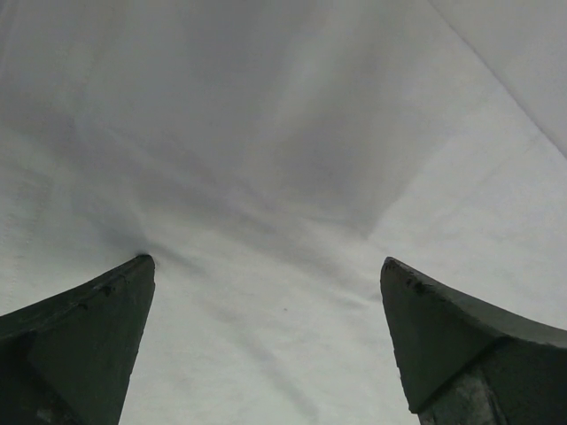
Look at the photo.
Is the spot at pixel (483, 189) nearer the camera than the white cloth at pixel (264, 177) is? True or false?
false
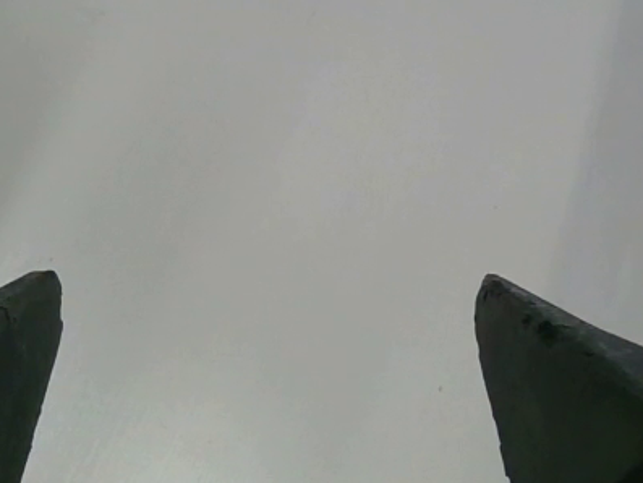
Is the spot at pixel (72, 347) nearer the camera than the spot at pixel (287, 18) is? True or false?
true
